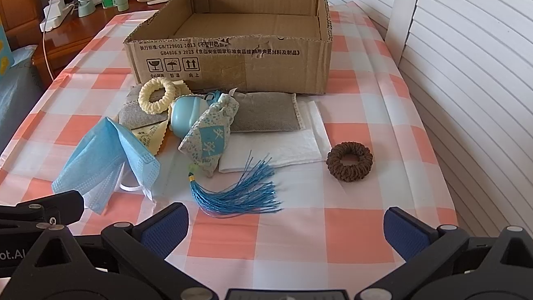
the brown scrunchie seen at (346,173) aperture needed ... 4.3 cm
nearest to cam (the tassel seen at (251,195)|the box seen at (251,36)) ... The tassel
